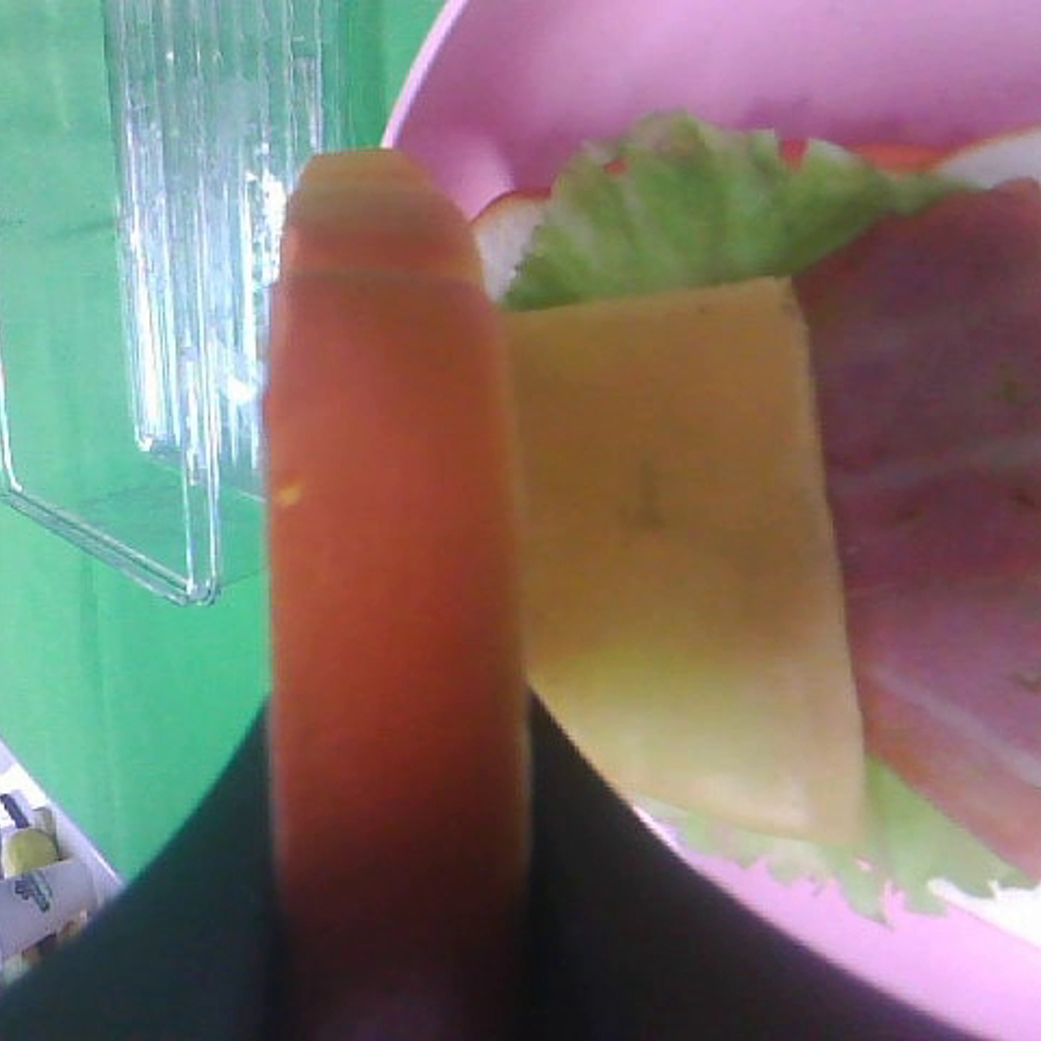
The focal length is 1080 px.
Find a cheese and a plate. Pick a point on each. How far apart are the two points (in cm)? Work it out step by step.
Cheese: pixel (686, 638), depth ≈ 16.2 cm
Plate: pixel (517, 81), depth ≈ 19.5 cm
Difference across the image ≈ 9.7 cm
Depth difference = 19.5 − 16.2 = 3.3 cm
Total distance = √(difference across the image² + depth difference²) = √(9.7² + 3.3²) = 10.2 cm
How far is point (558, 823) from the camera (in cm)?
8.7
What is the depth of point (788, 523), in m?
0.147
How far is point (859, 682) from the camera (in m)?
0.148
